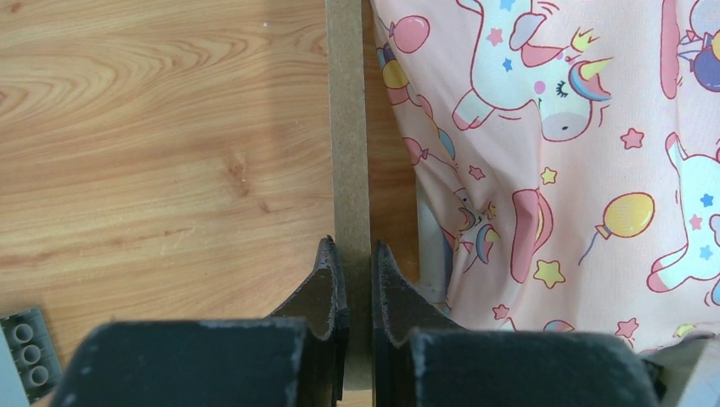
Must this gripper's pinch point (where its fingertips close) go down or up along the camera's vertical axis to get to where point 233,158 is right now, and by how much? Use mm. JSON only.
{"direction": "up", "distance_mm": 54}

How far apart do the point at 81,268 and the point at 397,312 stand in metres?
0.29

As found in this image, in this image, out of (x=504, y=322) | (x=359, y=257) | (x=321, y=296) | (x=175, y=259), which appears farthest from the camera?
(x=175, y=259)

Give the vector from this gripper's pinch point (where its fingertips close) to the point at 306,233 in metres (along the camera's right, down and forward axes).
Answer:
(-0.044, 0.003, 0.126)

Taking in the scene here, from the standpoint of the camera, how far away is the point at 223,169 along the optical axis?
0.28m

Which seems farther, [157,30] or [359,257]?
[157,30]

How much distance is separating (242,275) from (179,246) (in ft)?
0.17

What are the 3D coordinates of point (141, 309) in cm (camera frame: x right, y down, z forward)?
(-16.9, 7.7, 27.3)

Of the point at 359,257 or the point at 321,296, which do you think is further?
the point at 359,257

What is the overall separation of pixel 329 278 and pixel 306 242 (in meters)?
0.18

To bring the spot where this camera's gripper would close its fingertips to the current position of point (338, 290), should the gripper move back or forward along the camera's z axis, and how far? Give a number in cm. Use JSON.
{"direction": "back", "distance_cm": 5.6}

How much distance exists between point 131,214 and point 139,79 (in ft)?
0.34

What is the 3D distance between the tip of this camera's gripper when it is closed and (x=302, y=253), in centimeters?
13.6

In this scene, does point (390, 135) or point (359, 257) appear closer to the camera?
point (359, 257)

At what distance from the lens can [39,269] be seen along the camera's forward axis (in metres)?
0.27

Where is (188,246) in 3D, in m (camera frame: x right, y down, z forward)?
(-0.134, 0.030, 0.274)

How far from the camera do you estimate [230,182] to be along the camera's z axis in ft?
0.90

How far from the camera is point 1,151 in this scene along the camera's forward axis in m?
0.27

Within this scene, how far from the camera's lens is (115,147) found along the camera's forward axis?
27.4cm

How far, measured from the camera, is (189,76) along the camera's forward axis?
0.28 m

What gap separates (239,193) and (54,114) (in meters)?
0.15

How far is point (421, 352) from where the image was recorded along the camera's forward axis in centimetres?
3.5

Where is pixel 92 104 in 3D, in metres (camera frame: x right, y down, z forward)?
(-0.207, -0.078, 0.274)

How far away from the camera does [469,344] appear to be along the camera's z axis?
0.03m

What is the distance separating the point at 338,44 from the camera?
122 millimetres

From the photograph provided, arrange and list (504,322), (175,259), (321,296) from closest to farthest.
1. (321,296)
2. (504,322)
3. (175,259)

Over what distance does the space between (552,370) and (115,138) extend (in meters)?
0.33
